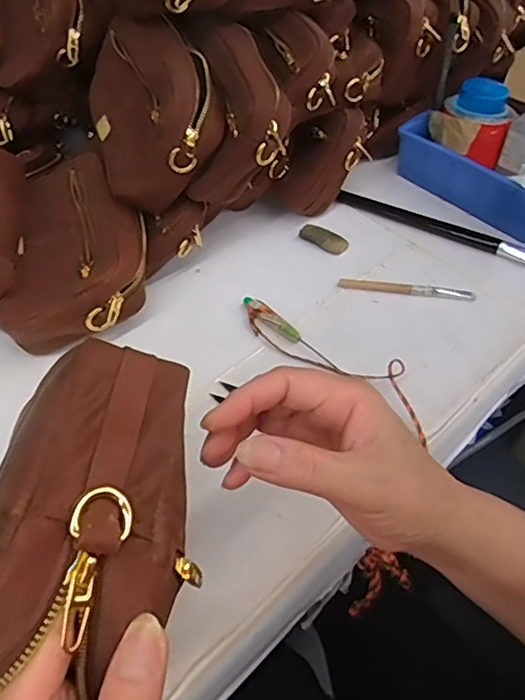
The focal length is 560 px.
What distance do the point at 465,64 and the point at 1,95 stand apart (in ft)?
1.70

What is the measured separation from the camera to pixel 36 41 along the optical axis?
0.54 m

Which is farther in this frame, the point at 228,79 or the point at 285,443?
the point at 228,79

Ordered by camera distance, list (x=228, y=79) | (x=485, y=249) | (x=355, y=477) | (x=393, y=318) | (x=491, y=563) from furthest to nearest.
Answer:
1. (x=485, y=249)
2. (x=393, y=318)
3. (x=228, y=79)
4. (x=491, y=563)
5. (x=355, y=477)

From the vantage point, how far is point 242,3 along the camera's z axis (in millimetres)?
480

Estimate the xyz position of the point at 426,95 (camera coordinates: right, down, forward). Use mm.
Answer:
(197, -303, 634)

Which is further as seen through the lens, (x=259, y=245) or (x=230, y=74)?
(x=259, y=245)

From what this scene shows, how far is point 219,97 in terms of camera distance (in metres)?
0.47

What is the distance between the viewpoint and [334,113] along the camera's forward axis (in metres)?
0.56

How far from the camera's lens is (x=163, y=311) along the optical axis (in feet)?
1.75

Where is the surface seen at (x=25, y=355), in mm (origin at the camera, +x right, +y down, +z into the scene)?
(-205, 3, 498)

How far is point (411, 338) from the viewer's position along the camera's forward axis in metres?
0.50

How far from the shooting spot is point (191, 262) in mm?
580

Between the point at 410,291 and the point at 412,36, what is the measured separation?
0.932 ft

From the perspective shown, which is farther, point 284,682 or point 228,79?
point 284,682

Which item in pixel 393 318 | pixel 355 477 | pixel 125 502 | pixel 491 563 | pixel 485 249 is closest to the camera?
pixel 125 502

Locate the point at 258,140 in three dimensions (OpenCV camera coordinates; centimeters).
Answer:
(-0.3, -17.8, 46.2)

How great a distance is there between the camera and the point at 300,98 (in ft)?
1.65

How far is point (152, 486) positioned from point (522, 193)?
483 mm

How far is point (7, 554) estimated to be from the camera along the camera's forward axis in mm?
203

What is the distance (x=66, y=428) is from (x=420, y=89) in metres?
0.58

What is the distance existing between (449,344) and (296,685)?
14.15 inches

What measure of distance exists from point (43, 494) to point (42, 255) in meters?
0.34
